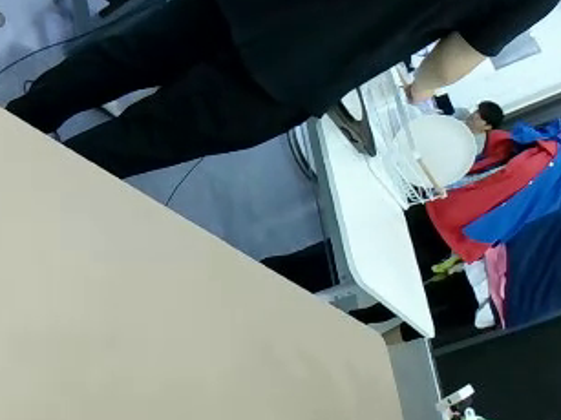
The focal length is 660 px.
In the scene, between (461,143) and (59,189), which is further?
(461,143)

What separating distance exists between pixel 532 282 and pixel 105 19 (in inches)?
86.73

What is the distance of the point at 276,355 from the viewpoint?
0.837 meters

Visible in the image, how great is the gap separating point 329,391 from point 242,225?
1.863 meters

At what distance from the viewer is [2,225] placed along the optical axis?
49.8cm

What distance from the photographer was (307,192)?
3.652 m

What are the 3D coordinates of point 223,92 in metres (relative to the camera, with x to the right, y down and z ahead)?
(-0.099, -0.209, 1.157)

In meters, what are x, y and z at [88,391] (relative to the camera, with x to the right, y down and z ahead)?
(-0.158, 0.148, 0.515)

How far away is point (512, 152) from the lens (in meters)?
2.168

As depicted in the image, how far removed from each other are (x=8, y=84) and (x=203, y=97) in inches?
41.01

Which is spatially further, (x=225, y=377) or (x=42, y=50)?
(x=42, y=50)

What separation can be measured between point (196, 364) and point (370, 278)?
2.520ft

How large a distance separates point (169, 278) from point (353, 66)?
1.932 ft

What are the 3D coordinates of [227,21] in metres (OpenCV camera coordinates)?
(-0.094, -0.341, 1.161)

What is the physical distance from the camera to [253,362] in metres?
0.777

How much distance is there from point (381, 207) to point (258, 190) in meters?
1.430

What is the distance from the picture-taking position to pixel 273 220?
3098 millimetres

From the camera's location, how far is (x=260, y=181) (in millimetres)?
3163

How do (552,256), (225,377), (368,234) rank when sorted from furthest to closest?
(552,256) > (368,234) > (225,377)

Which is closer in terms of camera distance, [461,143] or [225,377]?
[225,377]

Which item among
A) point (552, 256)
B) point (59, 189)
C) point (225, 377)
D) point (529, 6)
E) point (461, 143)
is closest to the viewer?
point (59, 189)

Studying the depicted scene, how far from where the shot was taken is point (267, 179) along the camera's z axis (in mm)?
3225

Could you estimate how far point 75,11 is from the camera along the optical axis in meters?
2.331
